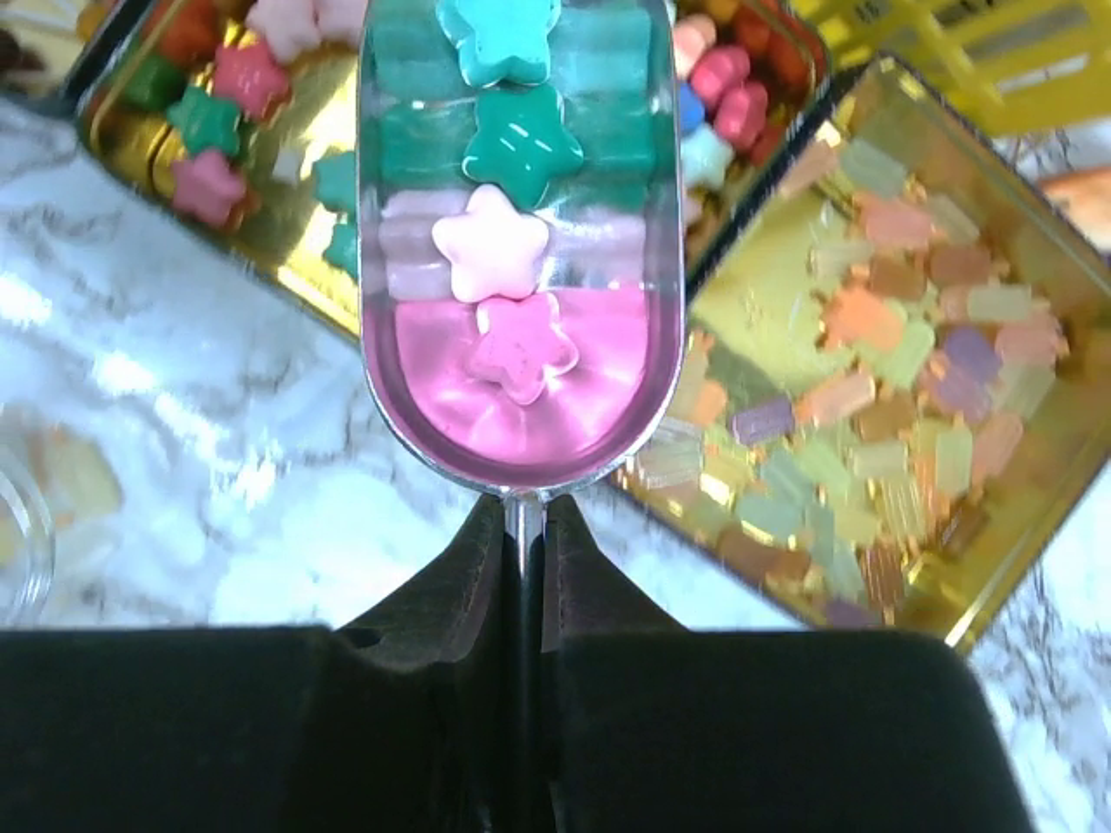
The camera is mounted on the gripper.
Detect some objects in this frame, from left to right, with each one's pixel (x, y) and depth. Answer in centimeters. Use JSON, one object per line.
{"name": "clear plastic container", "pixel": [26, 524], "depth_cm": 24.4}
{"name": "teal star candy", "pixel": [203, 122], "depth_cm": 22.4}
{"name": "pink star candy", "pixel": [209, 190], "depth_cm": 22.6}
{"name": "pink star candy", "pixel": [249, 77], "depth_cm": 22.9}
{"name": "gold tray", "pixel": [285, 238], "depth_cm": 24.3}
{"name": "teal star candy", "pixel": [335, 190], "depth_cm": 23.3}
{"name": "teal star candy", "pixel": [342, 252], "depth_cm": 23.7}
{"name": "pink star candy", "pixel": [492, 249], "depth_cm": 11.1}
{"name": "teal star candy", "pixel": [493, 40], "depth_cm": 10.5}
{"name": "pink star candy", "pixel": [521, 346], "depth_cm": 11.3}
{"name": "teal star candy", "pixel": [521, 143], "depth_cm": 10.9}
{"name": "gold tray", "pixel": [759, 309], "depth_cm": 27.5}
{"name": "purple gummy candy", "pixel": [775, 419], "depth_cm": 27.9}
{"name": "purple gummy candy", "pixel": [839, 613], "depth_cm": 28.7}
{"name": "purple gummy candy", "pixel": [950, 387], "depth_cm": 28.8}
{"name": "purple gummy candy", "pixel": [966, 347], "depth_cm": 28.7}
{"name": "yellow plastic basket", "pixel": [1011, 66], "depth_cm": 20.6}

